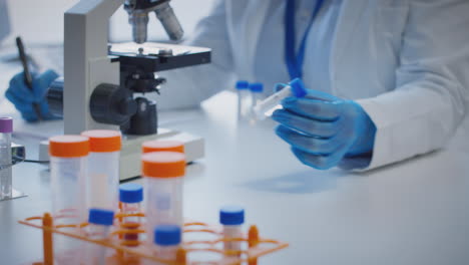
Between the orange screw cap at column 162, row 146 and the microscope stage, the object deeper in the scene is the microscope stage.
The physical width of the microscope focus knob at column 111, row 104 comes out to 4.1 centimeters.
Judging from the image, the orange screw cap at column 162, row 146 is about 3.6 centimeters long.
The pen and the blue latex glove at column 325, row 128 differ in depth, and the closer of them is the blue latex glove.
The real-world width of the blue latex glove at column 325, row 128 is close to 8.5 centimeters.
